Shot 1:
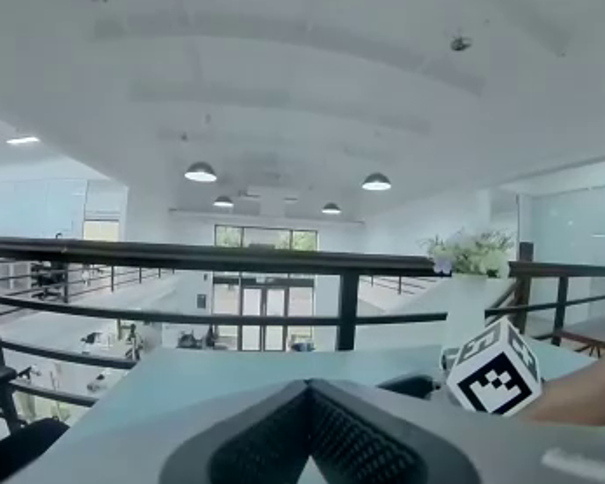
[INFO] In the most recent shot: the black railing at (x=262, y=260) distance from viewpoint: 0.8 meters
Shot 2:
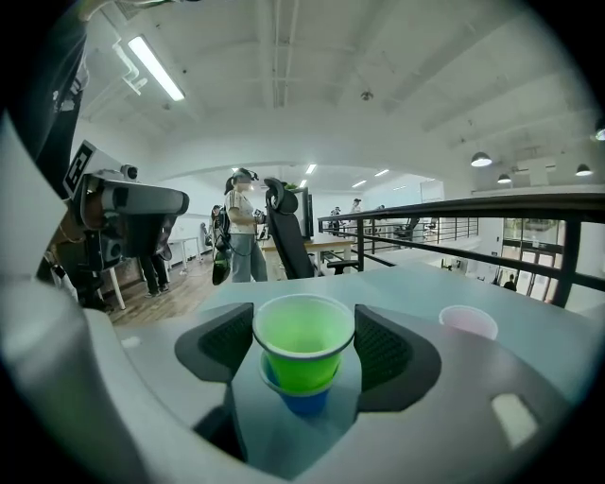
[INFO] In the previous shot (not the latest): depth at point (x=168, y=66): 3.3 meters
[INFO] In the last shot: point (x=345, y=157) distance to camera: 2.8 meters
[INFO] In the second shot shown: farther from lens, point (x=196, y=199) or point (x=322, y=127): Point (x=196, y=199)
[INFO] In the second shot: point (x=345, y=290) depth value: 0.4 meters
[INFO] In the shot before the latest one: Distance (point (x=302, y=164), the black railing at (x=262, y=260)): 5.4 meters
